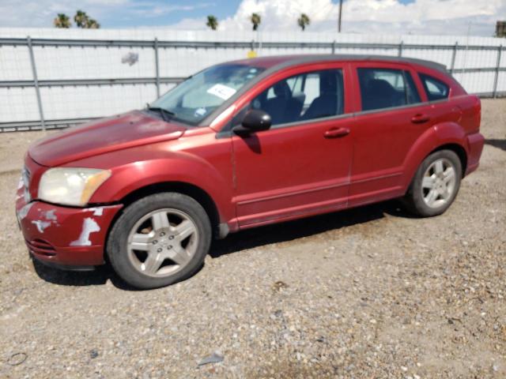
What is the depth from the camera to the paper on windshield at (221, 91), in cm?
367.1
